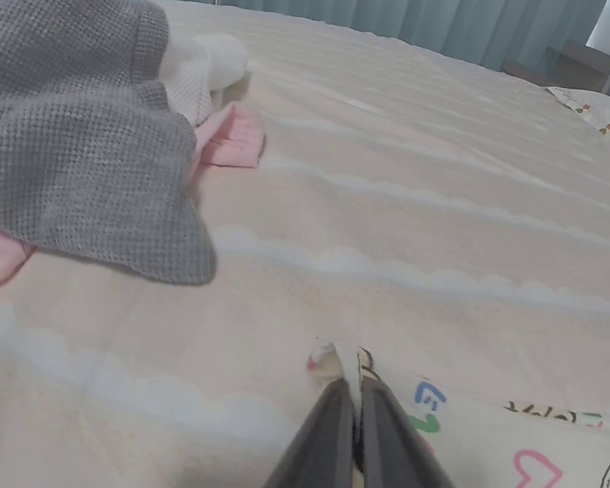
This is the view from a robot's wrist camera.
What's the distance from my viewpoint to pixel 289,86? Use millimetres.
314 millimetres.
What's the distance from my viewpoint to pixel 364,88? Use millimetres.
358 millimetres.
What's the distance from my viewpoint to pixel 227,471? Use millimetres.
85 millimetres.
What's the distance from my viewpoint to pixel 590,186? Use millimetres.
285 millimetres.
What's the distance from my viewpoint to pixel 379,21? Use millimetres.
1020 millimetres.
